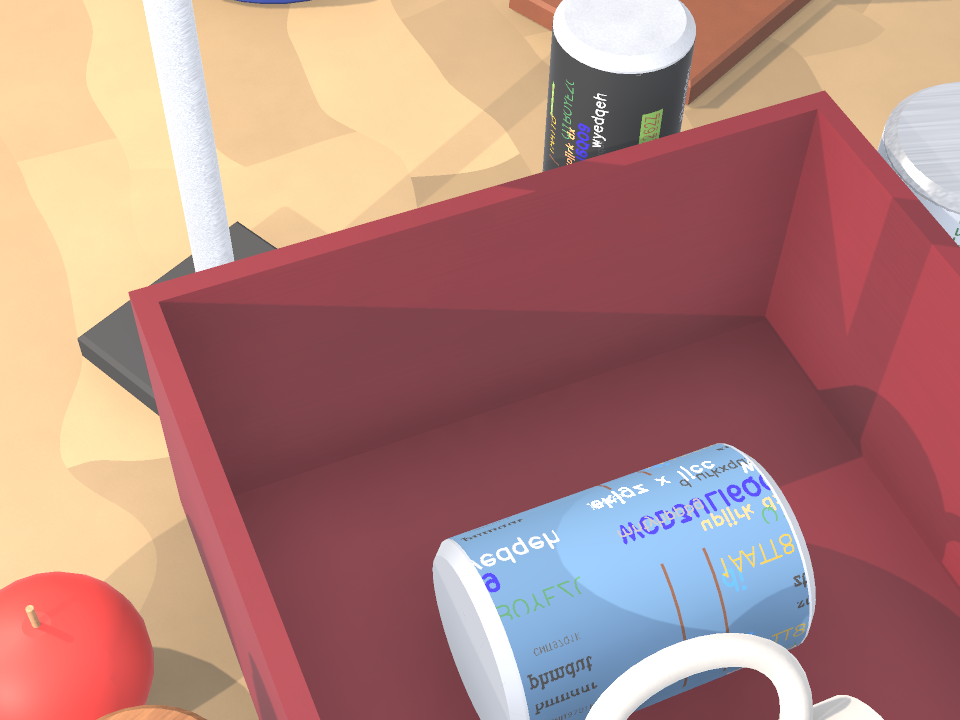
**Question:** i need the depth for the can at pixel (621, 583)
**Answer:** 464 millimeters

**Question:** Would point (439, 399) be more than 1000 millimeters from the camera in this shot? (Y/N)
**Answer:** N

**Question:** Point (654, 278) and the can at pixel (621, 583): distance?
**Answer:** 152 millimeters

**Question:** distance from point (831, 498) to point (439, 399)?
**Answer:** 156 millimeters

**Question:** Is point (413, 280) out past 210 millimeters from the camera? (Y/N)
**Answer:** Y

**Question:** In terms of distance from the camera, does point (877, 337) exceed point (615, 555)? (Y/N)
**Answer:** Y

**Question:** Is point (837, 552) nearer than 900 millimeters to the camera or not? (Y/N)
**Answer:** Y

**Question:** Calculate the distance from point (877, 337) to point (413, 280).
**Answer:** 173 millimeters

